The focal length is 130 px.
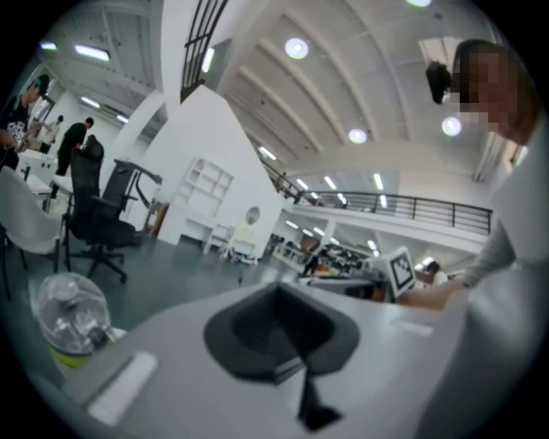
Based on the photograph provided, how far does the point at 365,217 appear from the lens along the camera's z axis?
354.8 cm

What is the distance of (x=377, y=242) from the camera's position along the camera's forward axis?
14.895 ft

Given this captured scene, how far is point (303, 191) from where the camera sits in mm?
6839

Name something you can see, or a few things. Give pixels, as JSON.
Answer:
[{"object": "clear plastic bottle", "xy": [71, 322]}]

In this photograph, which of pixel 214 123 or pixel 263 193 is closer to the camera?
pixel 214 123

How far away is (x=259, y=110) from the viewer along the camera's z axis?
16.484ft

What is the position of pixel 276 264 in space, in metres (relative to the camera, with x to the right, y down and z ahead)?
(0.046, 1.718, 4.655)

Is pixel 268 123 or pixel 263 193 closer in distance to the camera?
pixel 263 193

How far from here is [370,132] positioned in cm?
351.6

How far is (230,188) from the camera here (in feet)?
9.604

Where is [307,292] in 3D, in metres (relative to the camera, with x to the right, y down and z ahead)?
(0.024, 0.055, 0.086)

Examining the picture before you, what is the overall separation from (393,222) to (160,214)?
5.447 m

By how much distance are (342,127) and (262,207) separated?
16.138 feet

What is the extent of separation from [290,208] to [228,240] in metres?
3.932

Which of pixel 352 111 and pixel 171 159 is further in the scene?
pixel 352 111

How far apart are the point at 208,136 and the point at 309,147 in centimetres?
552.0

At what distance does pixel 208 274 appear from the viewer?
1.737m

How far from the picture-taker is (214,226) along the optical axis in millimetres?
2490
